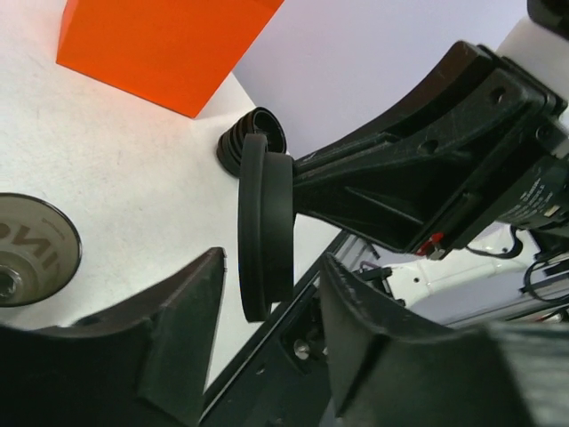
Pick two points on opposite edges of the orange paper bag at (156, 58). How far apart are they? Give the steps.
True span ≈ 24.0 cm
Edges: (57, 58), (238, 58)
Span in pixels = 238 − 57 = 181 px
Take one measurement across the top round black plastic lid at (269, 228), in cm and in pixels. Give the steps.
True span ≈ 2.2 cm
Edges: (238, 228), (292, 228)
Span in pixels = 292 − 238 = 54 px
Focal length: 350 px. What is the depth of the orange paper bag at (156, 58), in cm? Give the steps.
Distance from the camera = focal length × true span ÷ span in pixels = 350 × 24.0 ÷ 181 = 46.4 cm
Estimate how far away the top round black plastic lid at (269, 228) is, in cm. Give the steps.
Distance from the camera = focal length × true span ÷ span in pixels = 350 × 2.2 ÷ 54 = 14.3 cm
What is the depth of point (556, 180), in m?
0.174
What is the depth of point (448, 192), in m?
0.172
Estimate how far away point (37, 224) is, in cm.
28.9
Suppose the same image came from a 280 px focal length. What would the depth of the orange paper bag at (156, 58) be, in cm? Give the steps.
Distance from the camera = focal length × true span ÷ span in pixels = 280 × 24.0 ÷ 181 = 37.1 cm
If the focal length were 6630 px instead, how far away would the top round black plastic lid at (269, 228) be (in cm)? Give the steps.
Distance from the camera = focal length × true span ÷ span in pixels = 6630 × 2.2 ÷ 54 = 270.1 cm
